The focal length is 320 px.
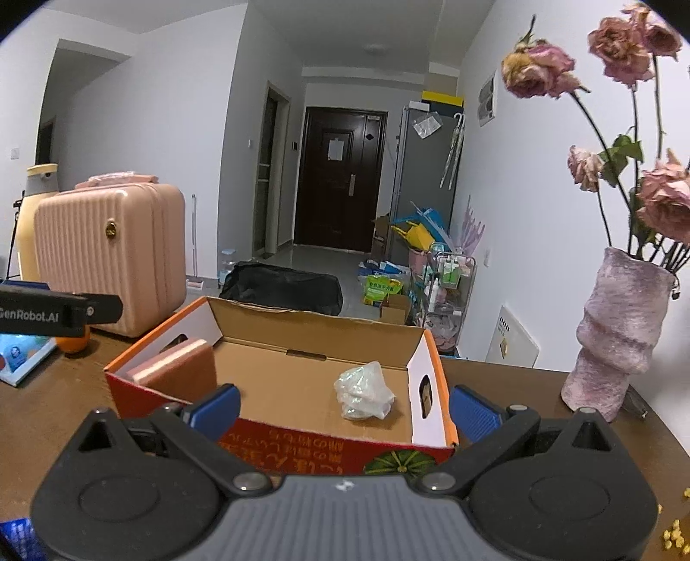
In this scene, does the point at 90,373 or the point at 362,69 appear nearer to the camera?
the point at 90,373

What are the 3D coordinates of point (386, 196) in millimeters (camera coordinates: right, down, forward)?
(577, -1639, 4350)

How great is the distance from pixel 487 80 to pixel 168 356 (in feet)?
7.788

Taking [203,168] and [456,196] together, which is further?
[456,196]

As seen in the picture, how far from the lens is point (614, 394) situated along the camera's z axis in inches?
12.60

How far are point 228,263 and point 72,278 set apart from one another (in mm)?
2587

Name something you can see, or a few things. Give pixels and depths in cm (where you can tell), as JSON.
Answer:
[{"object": "open cardboard box", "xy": [319, 341], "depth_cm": 44.7}, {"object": "crumpled clear plastic bag", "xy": [365, 395]}]

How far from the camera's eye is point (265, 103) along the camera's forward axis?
2781mm

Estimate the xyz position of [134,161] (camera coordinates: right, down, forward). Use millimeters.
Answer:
(-2006, -1422, 2317)

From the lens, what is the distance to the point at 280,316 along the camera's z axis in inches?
17.29

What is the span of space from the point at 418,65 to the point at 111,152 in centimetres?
363.3

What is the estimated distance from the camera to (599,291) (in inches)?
13.21

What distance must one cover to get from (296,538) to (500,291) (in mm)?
1527

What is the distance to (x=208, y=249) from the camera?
8.519 ft

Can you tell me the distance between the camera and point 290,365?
1.408 feet

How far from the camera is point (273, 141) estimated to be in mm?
3510

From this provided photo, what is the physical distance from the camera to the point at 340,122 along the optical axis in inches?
157.13

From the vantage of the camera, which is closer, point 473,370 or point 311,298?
point 473,370
